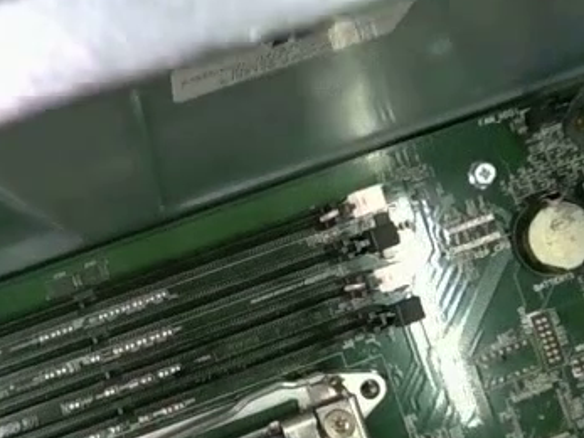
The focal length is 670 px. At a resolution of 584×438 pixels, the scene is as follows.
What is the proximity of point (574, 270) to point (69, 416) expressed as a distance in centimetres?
15.1

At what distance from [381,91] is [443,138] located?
7.7 cm

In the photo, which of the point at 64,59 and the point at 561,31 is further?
the point at 561,31

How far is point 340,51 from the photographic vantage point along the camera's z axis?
9.4 cm

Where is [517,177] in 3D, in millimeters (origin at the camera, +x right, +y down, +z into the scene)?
(65, -11, 203)

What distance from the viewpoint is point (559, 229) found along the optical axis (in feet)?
0.644

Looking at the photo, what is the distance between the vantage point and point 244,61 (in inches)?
3.24

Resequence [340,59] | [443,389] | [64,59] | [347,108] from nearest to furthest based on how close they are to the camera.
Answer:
[64,59], [340,59], [347,108], [443,389]

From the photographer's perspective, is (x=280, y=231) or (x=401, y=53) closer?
(x=401, y=53)

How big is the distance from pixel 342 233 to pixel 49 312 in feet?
0.271

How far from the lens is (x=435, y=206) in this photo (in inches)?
7.77

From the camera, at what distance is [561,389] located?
0.648 ft

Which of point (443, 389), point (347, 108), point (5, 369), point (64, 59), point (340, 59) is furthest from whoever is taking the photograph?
point (443, 389)

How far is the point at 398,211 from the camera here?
0.640ft

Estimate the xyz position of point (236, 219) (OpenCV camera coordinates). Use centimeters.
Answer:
(-1.6, 0.0, 18.6)

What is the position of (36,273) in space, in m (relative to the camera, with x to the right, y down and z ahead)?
(-0.069, 0.015, 0.175)

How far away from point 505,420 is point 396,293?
5.0cm

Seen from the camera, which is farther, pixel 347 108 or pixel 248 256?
pixel 248 256

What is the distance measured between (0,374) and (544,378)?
154 mm

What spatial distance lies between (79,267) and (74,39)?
5.89 inches

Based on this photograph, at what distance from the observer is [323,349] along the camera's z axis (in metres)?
0.186

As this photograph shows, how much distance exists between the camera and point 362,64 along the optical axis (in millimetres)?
104

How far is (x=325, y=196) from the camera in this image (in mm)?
190
